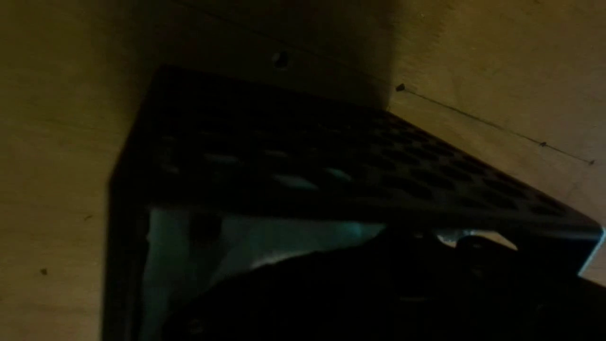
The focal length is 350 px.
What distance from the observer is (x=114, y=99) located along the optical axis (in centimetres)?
17.3

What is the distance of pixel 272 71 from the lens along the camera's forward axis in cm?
18.9

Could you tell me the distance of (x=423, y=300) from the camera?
92 millimetres

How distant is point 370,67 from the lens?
8.04 inches

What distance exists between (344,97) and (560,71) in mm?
165

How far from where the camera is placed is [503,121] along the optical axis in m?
0.253

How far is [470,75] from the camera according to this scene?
8.95 inches

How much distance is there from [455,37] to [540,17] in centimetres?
6.3

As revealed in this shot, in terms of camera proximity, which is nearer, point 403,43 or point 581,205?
point 403,43

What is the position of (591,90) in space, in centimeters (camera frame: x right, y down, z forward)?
(21.7, -6.2, 26.4)

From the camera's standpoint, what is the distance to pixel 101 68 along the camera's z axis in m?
0.165

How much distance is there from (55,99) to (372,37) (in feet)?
0.543

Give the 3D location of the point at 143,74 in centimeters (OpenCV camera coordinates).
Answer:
(-8.0, -4.8, 17.2)

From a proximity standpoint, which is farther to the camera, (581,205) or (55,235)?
(581,205)

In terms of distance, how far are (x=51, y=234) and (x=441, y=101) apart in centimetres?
24.6

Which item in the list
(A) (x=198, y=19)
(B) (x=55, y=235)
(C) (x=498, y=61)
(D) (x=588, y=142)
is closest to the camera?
(A) (x=198, y=19)

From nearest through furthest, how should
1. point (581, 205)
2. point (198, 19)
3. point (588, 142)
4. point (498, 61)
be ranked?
point (198, 19)
point (498, 61)
point (588, 142)
point (581, 205)

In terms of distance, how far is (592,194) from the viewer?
1.063ft

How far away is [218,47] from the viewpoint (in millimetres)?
176

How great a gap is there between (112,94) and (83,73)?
15mm

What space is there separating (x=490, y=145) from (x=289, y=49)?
17.0 centimetres

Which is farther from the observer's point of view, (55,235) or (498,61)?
(498,61)

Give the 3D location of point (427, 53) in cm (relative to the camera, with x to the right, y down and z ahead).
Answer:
(7.4, -7.2, 21.1)
